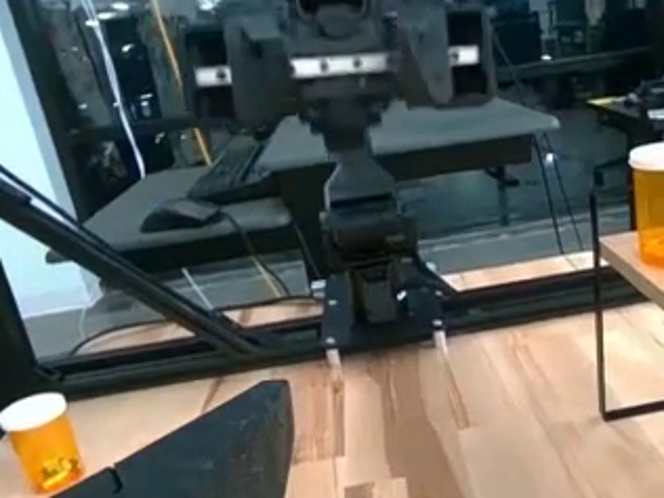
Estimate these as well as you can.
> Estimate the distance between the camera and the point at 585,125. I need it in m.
3.42 m, roughly.
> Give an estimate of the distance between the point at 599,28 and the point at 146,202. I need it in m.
Somewhere around 2.86 m.
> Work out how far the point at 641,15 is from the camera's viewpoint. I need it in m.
Roughly 3.30 m from the viewpoint.
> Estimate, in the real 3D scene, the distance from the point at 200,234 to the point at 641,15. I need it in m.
3.09 m
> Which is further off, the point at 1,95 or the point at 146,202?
I think the point at 1,95.
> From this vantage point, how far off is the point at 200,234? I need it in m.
About 1.05 m.
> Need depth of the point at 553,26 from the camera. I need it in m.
Maybe 3.37 m.
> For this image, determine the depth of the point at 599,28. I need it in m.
About 3.33 m from the camera.
